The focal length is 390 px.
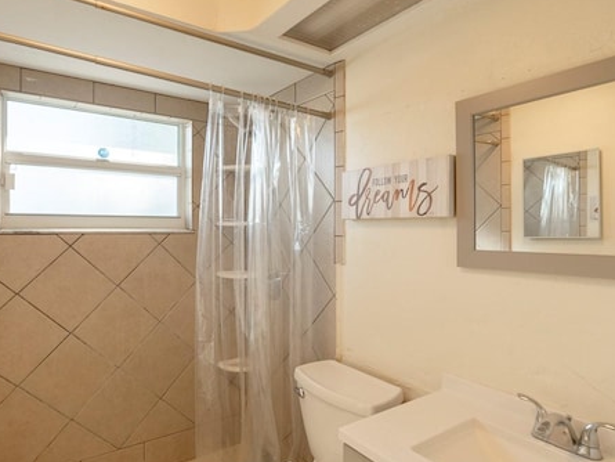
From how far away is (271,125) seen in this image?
66.6 inches

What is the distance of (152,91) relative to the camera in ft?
6.85

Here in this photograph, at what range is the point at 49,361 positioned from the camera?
73.5 inches

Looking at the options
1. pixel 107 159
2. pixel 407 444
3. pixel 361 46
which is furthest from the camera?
pixel 107 159

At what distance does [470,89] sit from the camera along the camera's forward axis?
128cm

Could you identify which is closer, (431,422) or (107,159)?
(431,422)

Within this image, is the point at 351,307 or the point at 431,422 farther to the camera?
the point at 351,307

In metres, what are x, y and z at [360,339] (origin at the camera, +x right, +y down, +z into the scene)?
(0.21, 0.45, 1.68)

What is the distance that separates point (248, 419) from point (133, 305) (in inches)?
33.8

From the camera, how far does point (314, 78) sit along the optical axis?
1.89 m

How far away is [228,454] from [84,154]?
5.31ft

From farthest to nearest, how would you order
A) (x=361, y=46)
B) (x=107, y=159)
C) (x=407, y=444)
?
(x=107, y=159) → (x=361, y=46) → (x=407, y=444)

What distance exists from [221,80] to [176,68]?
0.24 meters

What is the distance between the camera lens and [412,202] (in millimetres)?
1425

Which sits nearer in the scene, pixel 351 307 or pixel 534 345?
pixel 534 345

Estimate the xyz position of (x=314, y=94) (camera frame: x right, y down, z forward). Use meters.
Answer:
(0.03, -0.67, 1.91)

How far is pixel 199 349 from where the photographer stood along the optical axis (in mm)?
1681

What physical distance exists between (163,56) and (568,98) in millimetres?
1509

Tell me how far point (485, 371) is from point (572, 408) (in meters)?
0.23

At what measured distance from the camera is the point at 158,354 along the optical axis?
7.10 ft

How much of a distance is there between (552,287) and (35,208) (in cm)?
216

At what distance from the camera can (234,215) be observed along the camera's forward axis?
67.0 inches

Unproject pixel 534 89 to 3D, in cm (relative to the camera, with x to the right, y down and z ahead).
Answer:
(63, -40, 112)
